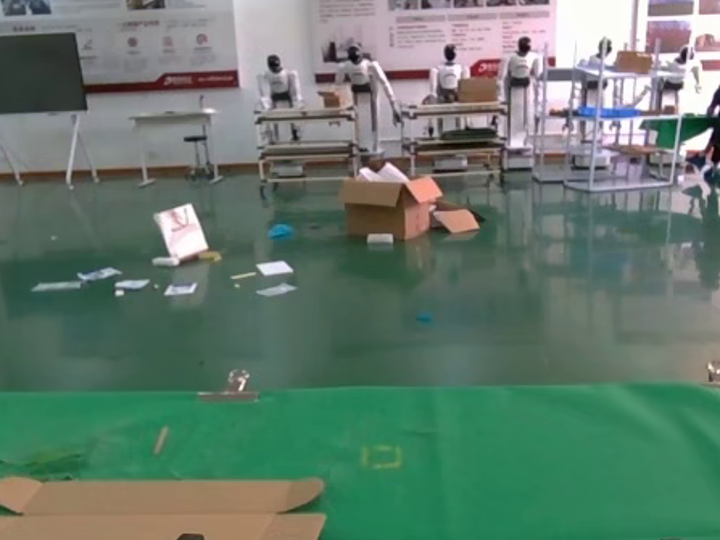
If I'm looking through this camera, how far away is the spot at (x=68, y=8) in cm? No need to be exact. approximately 670 cm
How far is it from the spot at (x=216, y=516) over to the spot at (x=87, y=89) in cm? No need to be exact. approximately 736 cm
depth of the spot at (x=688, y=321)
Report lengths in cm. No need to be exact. approximately 322 cm
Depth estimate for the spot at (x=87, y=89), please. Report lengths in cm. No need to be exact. approximately 699 cm
